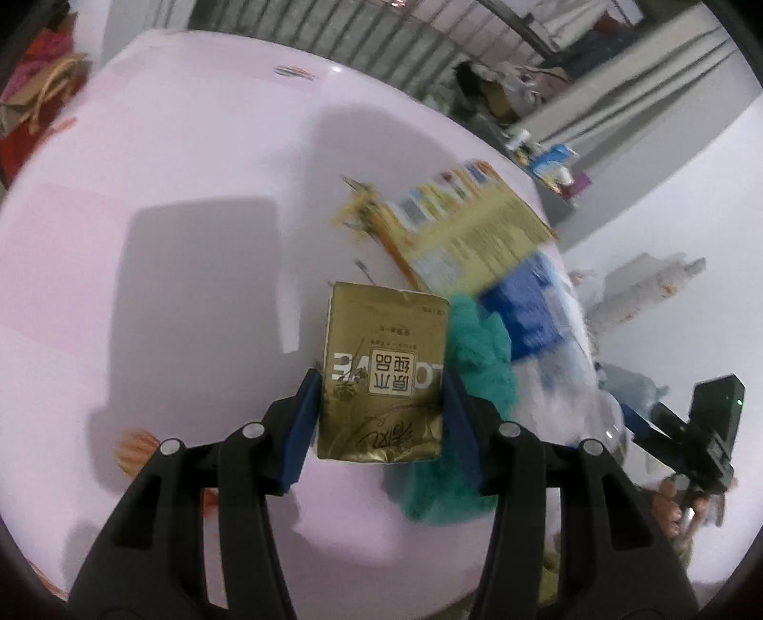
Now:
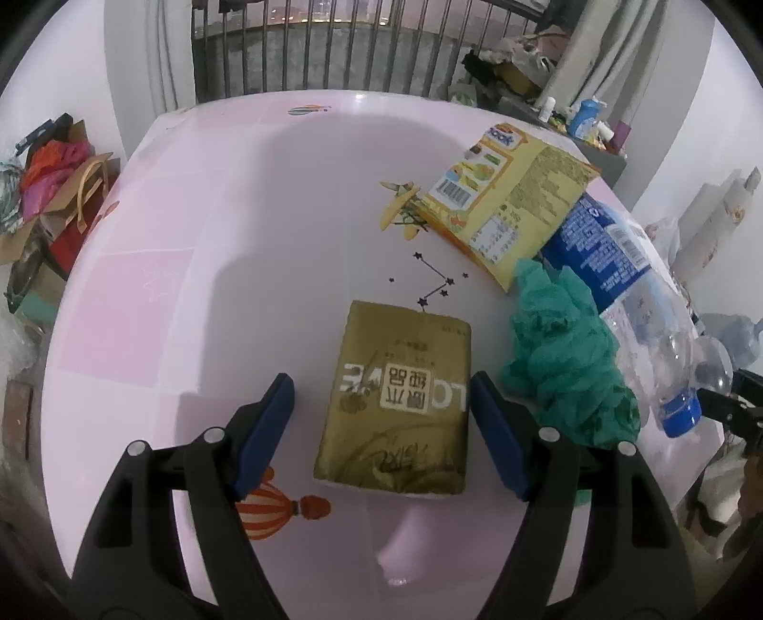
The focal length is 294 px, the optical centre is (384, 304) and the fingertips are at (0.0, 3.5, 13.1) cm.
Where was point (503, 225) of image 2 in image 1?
[450, 259]
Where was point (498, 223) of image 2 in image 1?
[446, 256]
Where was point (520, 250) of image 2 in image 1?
[458, 287]
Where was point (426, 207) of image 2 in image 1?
[381, 217]
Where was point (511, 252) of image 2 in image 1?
[450, 286]
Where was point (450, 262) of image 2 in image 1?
[389, 278]
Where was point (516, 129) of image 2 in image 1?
[493, 171]
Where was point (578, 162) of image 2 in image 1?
[539, 222]
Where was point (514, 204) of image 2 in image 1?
[467, 244]
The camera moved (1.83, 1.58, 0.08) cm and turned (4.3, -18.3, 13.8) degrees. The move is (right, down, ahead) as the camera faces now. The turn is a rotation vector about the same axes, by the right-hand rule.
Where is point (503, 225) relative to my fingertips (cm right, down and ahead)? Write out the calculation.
Match in image 1: (450, 259)
Lens distortion: too large to triangulate
Estimated depth ≈ 16.3 cm
Right of the camera ≈ 7.2 cm
Down from the camera ≈ -4.8 cm
Offset = (right, down, depth) − fingertips = (7.2, -4.8, 16.3) − (0.0, 3.5, 13.1) = (7.2, -8.3, 3.2) cm
Would closing now pinch that exact spot? no
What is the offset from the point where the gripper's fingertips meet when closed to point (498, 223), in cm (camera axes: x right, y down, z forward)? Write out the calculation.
Match in image 1: (446, 256)
Lens distortion: too large to triangulate
Estimated depth ≈ 16.5 cm
Right of the camera ≈ 7.0 cm
Down from the camera ≈ -4.9 cm
Offset = (right, down, depth) − fingertips = (7.0, -4.9, 16.5) − (0.0, 3.5, 13.1) = (7.0, -8.4, 3.4) cm
Would closing now pinch that exact spot? no
